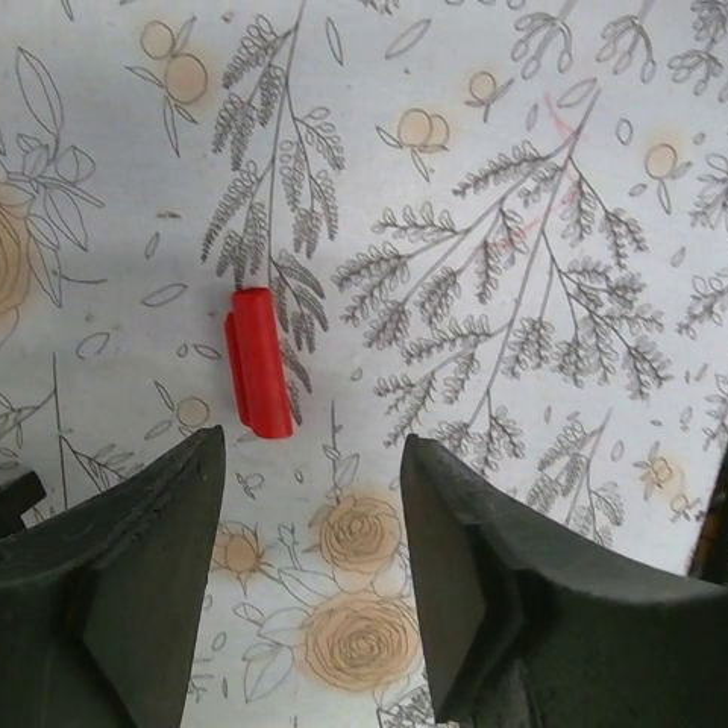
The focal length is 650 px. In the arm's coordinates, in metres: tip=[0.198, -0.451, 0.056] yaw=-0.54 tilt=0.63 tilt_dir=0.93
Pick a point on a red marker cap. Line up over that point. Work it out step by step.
Red marker cap: pixel (249, 325)
Spot straight below the gripper: (298, 400)
Offset right in the picture ≈ -0.013 m
Offset up in the picture ≈ 0.024 m
Picture right, in the arm's axes = (cos(yaw), sin(yaw)) = (cos(-0.54), sin(-0.54)) = (0.858, -0.514)
Picture up, in the arm's axes = (-sin(yaw), cos(yaw)) = (0.514, 0.858)
Move = offset right * picture right + offset up * picture up = -0.013 * (0.858, -0.514) + 0.024 * (0.514, 0.858) = (0.001, 0.027) m
Goal = tip + move = (0.198, -0.451) + (0.001, 0.027) = (0.199, -0.424) m
Distance to move = sqrt(0.001^2 + 0.027^2) = 0.027 m
Lined up before moving (within 0.02 m)? 0.027 >= 0.02, so no
